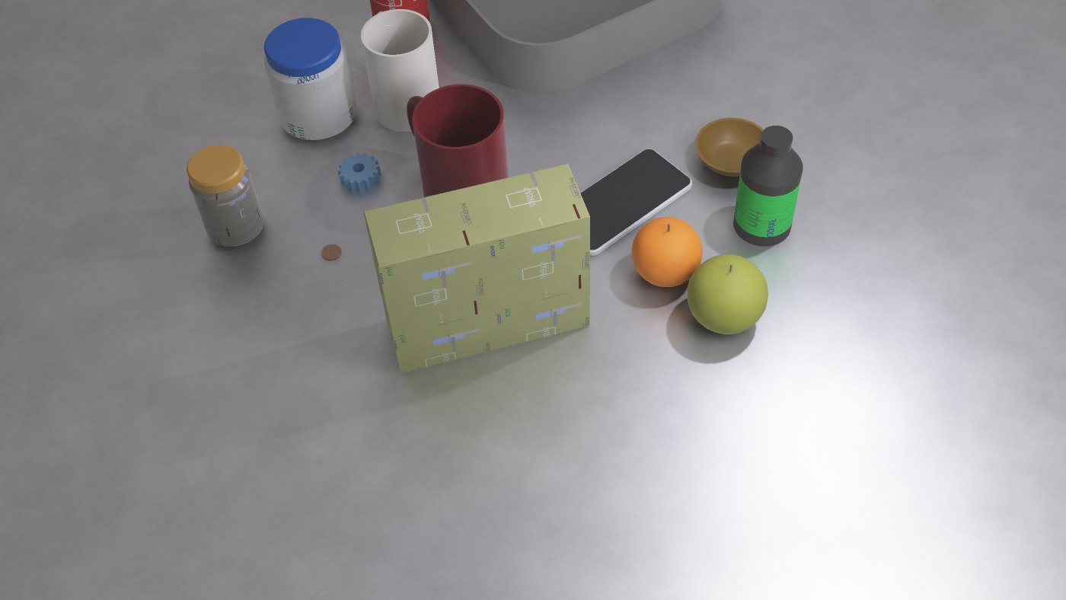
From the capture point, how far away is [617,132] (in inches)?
54.78

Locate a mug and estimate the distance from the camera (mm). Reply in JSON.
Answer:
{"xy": [399, 69], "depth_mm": 1329}

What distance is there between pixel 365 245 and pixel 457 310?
0.194 m

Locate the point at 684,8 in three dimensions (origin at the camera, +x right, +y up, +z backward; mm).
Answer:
(172, 332, -1447)

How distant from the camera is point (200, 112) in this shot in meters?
1.432

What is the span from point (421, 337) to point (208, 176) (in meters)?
0.273

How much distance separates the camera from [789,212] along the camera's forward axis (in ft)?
4.120

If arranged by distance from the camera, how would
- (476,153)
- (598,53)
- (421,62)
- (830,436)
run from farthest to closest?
(598,53) → (421,62) → (476,153) → (830,436)

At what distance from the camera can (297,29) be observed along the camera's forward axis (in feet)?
4.421

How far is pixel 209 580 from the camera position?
3.565ft

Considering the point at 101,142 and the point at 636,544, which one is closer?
the point at 636,544

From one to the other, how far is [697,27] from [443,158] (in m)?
0.409

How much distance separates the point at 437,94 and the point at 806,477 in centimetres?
52.3

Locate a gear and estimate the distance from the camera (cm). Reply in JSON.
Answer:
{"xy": [359, 172], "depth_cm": 134.8}

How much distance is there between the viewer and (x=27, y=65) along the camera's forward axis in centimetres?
149.0

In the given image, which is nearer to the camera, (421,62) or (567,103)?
(421,62)

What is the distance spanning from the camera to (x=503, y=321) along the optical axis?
1.189 meters

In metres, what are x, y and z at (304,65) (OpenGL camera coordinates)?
(-0.237, 0.242, -1.313)

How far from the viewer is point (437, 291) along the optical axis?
44.34 inches
